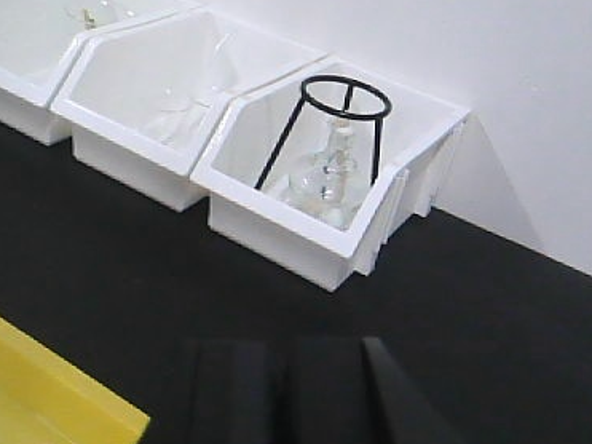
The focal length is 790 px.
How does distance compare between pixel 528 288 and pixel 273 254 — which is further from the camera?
pixel 528 288

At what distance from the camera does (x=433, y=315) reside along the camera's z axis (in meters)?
0.659

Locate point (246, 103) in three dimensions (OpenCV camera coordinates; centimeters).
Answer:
(-4.2, -10.1, 66.3)

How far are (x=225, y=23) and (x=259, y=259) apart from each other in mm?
307

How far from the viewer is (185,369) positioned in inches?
4.12

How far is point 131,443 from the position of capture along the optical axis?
45.1cm

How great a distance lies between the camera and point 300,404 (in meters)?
0.098

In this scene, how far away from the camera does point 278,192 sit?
0.718m

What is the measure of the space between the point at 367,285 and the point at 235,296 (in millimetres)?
121

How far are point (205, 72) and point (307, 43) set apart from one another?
124mm

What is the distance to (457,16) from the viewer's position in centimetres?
73.1

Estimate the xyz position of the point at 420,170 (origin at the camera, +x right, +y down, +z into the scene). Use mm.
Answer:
(113, -47, 714)

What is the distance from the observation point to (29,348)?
19.00 inches

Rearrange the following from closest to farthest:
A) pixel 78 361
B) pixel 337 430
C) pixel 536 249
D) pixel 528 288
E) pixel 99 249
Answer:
pixel 337 430
pixel 78 361
pixel 99 249
pixel 528 288
pixel 536 249

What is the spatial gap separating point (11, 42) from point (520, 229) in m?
0.560

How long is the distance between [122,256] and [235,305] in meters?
0.104

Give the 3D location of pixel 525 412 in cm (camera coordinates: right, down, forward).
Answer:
(16.6, 13.8, 58.3)

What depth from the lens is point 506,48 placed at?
72.1 centimetres

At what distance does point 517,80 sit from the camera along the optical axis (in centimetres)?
72.8

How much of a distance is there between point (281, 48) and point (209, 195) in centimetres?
22.6

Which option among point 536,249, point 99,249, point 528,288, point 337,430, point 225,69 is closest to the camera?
point 337,430

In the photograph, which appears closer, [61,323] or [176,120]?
[61,323]

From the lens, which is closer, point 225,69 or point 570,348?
point 570,348
